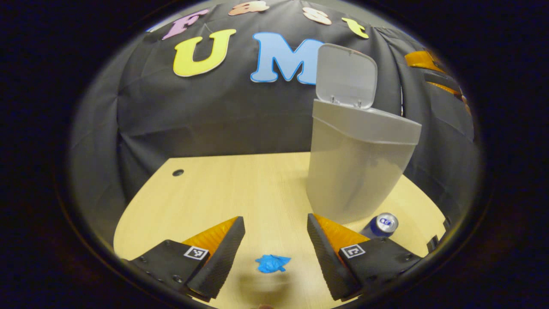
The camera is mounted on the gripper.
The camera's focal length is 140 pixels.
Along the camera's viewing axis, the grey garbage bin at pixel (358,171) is 7.6 inches out.
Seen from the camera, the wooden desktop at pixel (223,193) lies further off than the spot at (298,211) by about 2.1 inches.
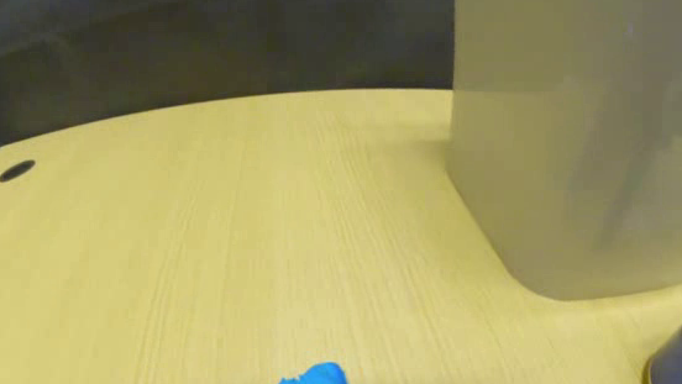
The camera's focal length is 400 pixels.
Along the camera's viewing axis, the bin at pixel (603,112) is 5.9 inches out.
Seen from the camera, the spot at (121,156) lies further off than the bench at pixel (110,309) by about 8.1 inches.
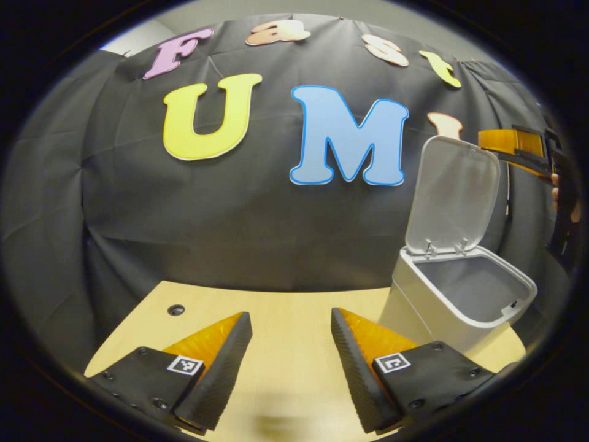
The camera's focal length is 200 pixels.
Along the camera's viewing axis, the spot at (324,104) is 18.7 inches out.
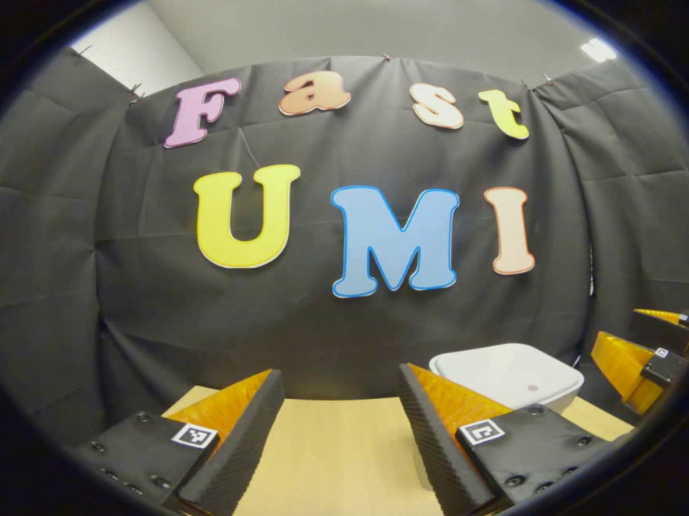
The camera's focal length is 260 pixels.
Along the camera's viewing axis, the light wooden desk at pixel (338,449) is 17.4 inches out.
